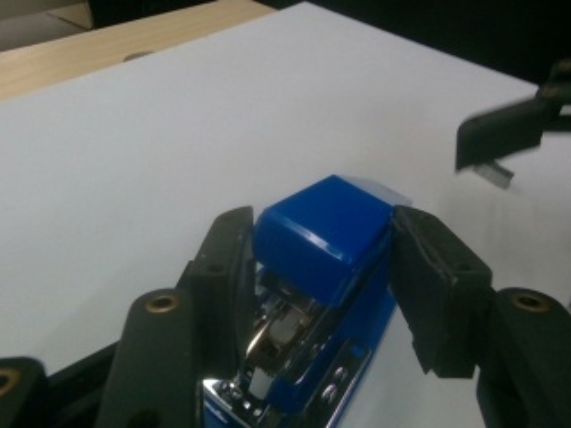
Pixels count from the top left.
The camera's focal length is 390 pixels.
Please tell me the depth of pixel column 45, row 22 as seen from the camera. [mm]
1347

From pixel column 45, row 22, how far is pixel column 125, row 254, in mm?
1567

the depth at pixel column 125, row 254, in mm?
169

Which object has the greater depth, pixel column 113, row 50 or pixel column 343, row 218?
pixel column 113, row 50

Length of the straight line joining pixel column 343, row 218 and pixel column 227, row 20, in mm?
428

How far from the camera would you say pixel column 529, row 24 is, in mm?
496

camera to pixel column 227, row 20 distance pls
[mm]
454

What distance is pixel column 523, row 95 from the camera at, in mm?
406

